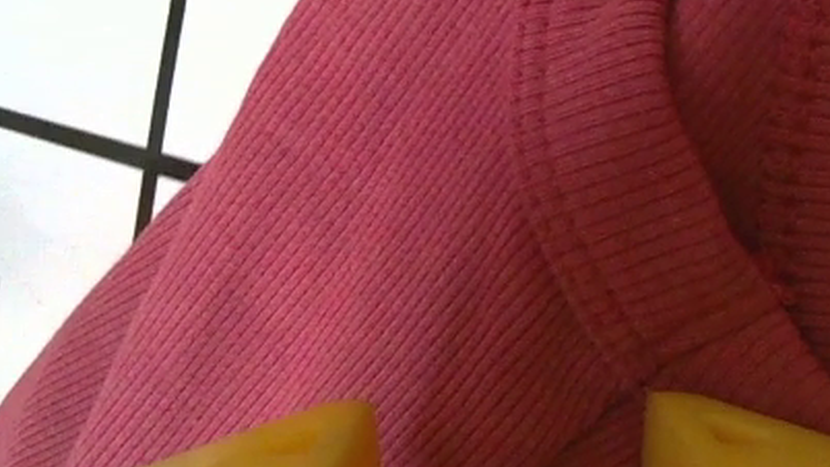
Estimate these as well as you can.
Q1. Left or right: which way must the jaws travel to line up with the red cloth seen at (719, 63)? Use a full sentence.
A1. The red cloth seen at (719, 63) lies to the gripper's right.

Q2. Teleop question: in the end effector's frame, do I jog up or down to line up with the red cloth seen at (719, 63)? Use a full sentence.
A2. To aim directly at the red cloth seen at (719, 63), the end effector must shift, in its own frame, up.

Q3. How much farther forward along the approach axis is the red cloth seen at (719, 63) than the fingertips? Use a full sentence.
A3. Ignoring sideways offset, the red cloth seen at (719, 63) is ahead of the fingertips along the tool axis by 18 millimetres.

